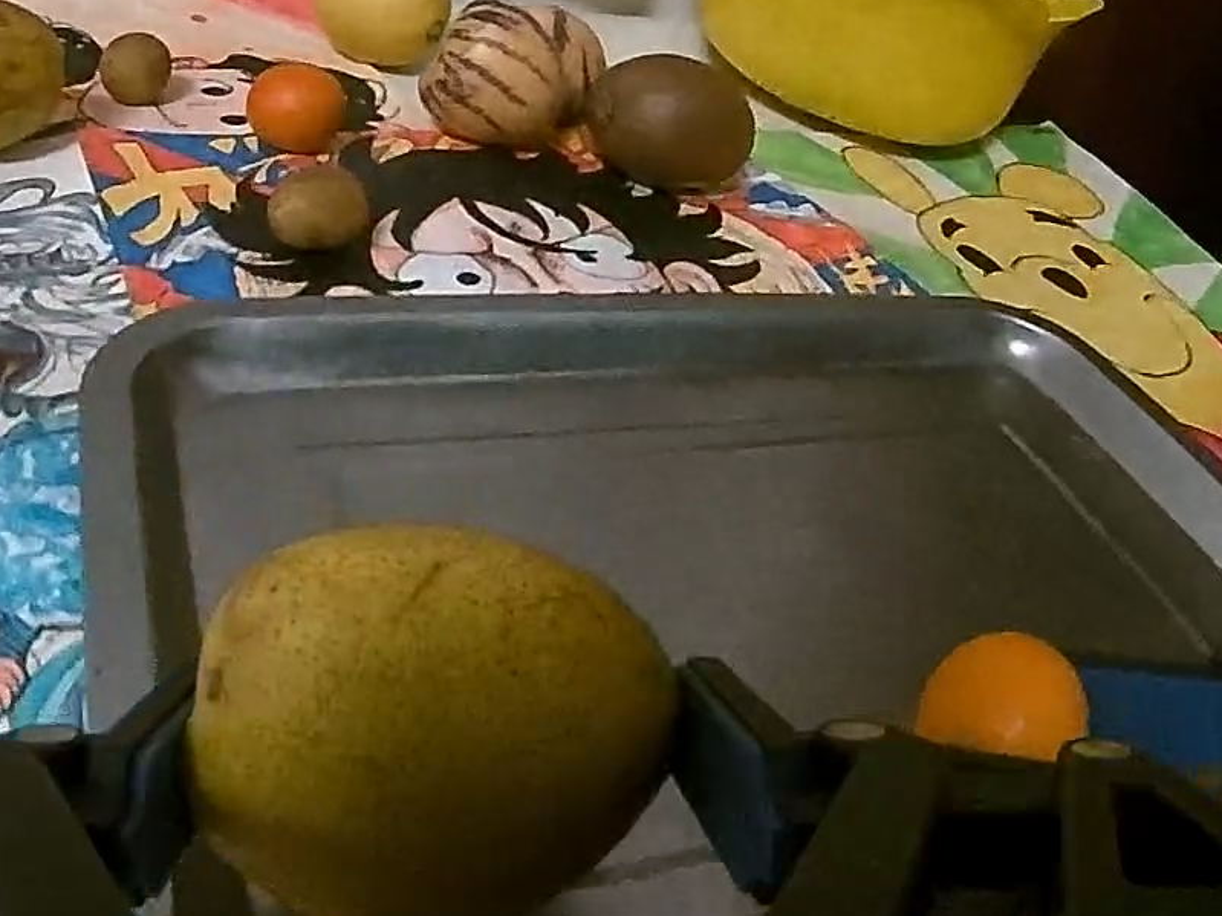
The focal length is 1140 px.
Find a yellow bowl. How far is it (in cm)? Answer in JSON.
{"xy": [877, 46], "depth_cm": 46.2}
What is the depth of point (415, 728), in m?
0.12
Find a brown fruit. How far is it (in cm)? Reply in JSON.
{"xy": [672, 121], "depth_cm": 39.4}
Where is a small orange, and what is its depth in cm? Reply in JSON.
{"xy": [1004, 695], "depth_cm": 17.9}
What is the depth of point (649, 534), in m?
0.25
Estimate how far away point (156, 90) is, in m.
0.40
